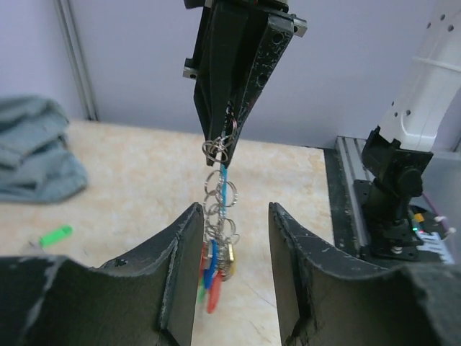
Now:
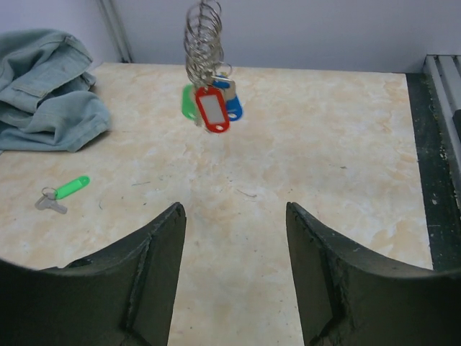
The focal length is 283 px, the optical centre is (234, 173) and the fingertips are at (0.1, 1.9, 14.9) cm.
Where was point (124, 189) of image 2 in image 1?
[106, 237]
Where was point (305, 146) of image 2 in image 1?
[252, 203]
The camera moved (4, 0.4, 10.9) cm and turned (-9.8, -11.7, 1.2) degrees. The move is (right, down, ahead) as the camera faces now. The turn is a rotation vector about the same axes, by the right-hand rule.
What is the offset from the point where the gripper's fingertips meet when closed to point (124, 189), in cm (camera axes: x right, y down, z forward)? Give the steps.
Match in image 1: (106, 237)
Lens distortion: small
With the camera's turn undone = (106, 237) rotated by (9.8, 11.7, -1.2) degrees = (173, 187)
Disparity in x = 173 - 124 = 49 px
Pixels from centre = 173 - 234 = -61 px
Depth = (focal length * move right - pixels from centre * move ahead) / disparity = (283 * 4 - (-61) * 10.9) / 49 = (1132 - (-664.9)) / 49 = 1796.9 / 49 = 36.7 cm
Right of the camera = (x - centre x) * depth / focal length = (124 - 234) * 36.7 / 283 = -14.3 cm
Down from the camera = (y - centre y) * depth / focal length = (189 - 173) * 36.7 / 283 = 2.1 cm
From the fingertips = (right, down, depth) - fingertips = (-14.3, 2.1, 36.7) - (0.1, 1.9, 14.9) = (-14.4, 0.2, 21.8) cm
Would the fingertips close on that exact spot? no
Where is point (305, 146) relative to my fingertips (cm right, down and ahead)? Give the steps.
Match in image 1: (252, 203)
Lens distortion: small
With the camera's turn undone = (252, 203) rotated by (9.8, 11.7, -1.2) degrees = (312, 153)
Disparity in x = 312 - 305 = 7 px, too small to triangulate
Depth: about 39.0 cm
Right of the camera = (x - centre x) * depth / focal length = (305 - 234) * 39.0 / 283 = 9.8 cm
Down from the camera = (y - centre y) * depth / focal length = (146 - 173) * 39.0 / 283 = -3.7 cm
From the fingertips = (right, down, depth) - fingertips = (9.8, -3.7, 39.0) - (0.1, 1.9, 14.9) = (9.7, -5.6, 24.1) cm
Would the fingertips close on that exact spot? no
